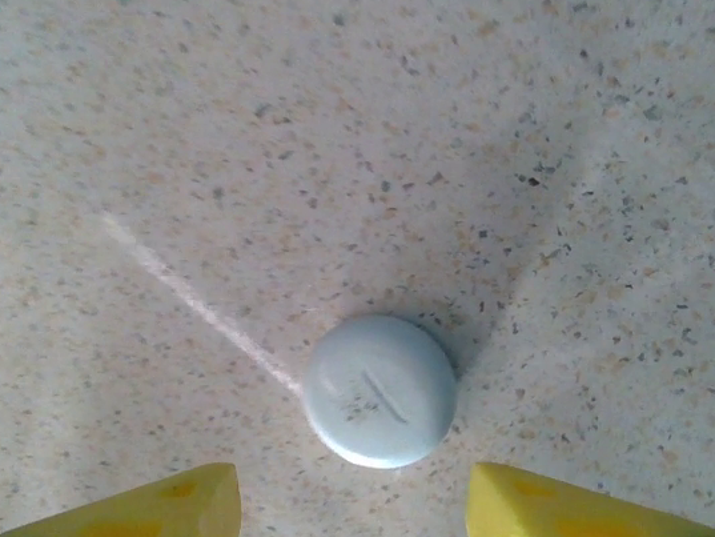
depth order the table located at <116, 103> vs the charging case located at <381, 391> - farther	the table
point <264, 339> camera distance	18.6cm
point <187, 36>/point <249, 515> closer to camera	point <187, 36>
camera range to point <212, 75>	17.3cm
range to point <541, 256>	15.5cm
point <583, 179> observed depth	14.8cm
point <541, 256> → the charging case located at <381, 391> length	6.2cm
